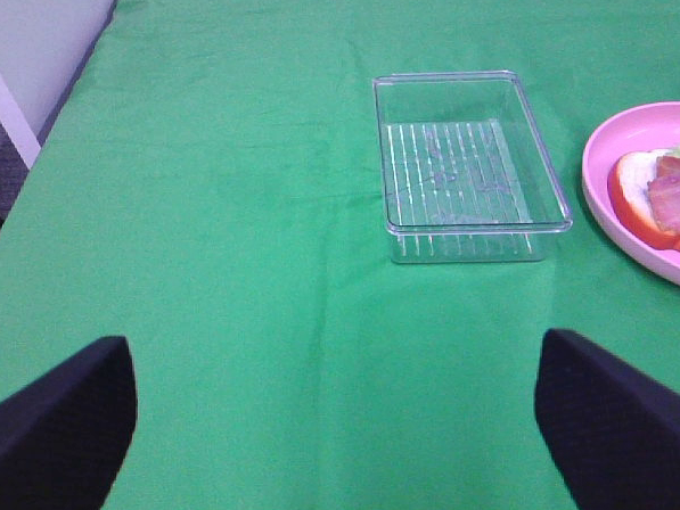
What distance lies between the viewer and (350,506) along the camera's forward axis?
1.112ft

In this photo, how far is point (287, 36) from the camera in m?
0.65

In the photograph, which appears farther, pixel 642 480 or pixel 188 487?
pixel 188 487

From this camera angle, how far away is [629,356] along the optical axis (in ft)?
1.29

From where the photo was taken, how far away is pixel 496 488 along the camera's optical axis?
344mm

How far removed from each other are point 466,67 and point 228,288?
0.36 meters

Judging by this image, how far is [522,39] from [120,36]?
0.47 m

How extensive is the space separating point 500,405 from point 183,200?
0.994ft

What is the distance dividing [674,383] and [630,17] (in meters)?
0.48

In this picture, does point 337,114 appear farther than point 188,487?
Yes

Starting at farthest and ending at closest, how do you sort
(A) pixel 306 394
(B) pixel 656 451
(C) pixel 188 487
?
(A) pixel 306 394 > (C) pixel 188 487 > (B) pixel 656 451

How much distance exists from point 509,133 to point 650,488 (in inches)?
18.54

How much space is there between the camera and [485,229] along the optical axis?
412 millimetres

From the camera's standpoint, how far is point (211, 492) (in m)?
0.34

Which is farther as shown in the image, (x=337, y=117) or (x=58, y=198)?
(x=337, y=117)

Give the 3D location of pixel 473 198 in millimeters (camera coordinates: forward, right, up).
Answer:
(485, 115, 49)

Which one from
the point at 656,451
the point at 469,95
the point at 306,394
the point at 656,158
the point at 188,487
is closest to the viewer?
the point at 656,451

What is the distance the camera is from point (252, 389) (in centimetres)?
38.2

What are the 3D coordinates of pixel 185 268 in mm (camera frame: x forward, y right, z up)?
(444, -122, -10)

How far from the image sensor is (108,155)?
52.5cm

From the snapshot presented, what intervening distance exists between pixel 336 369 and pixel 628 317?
213mm

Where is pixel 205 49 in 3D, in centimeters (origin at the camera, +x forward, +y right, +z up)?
(63.2, -15.4, 23.5)

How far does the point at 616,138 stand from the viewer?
0.50 meters
